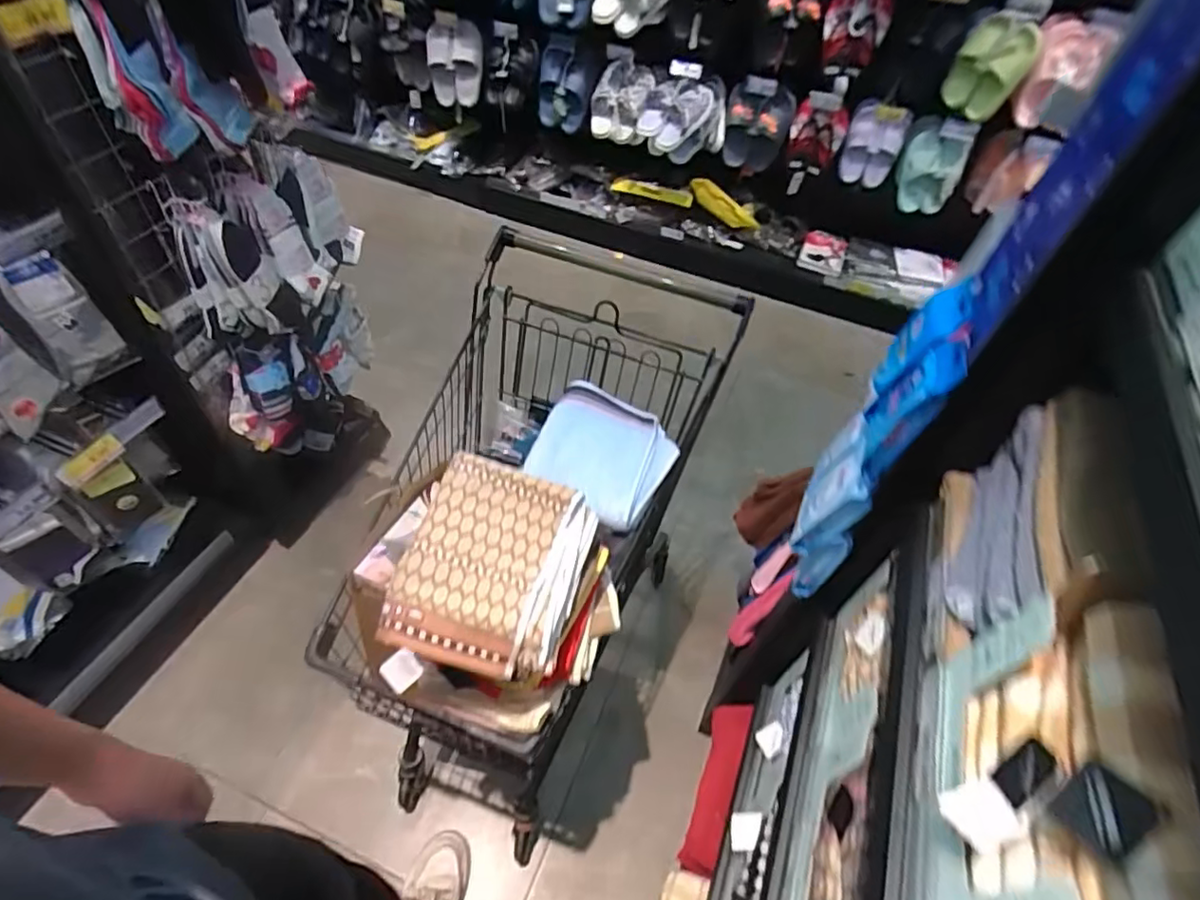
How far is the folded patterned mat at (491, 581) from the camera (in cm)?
64.6
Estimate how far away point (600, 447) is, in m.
0.85
